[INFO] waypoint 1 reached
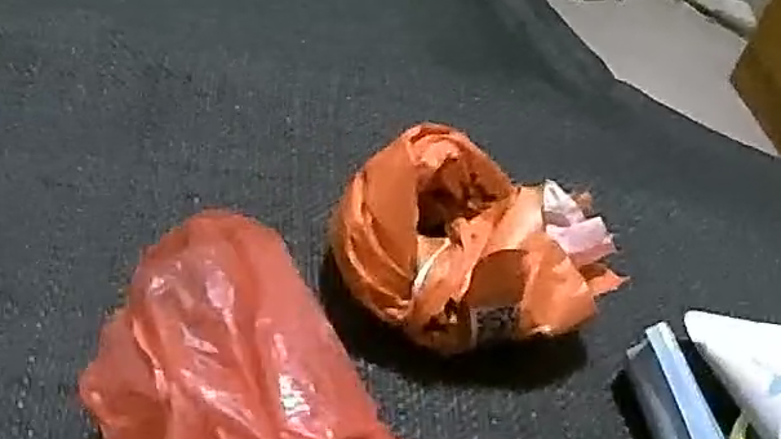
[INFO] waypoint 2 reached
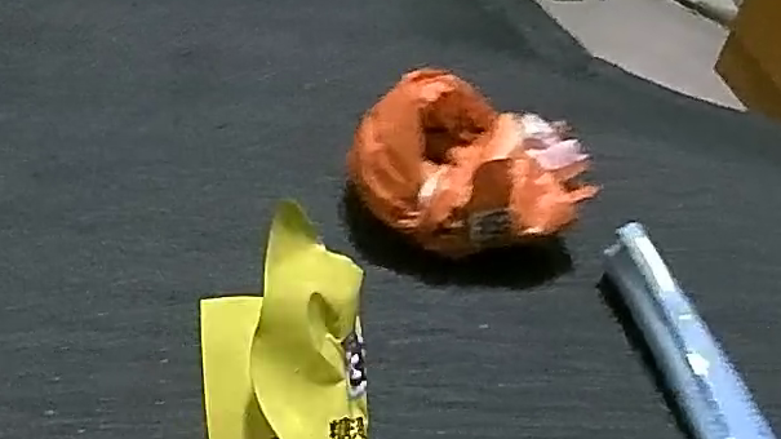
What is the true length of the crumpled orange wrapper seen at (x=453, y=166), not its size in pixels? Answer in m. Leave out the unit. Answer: 0.058
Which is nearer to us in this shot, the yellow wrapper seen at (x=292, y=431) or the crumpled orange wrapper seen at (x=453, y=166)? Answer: yellow wrapper
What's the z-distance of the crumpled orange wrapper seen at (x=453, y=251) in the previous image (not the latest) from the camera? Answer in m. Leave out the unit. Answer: 0.148
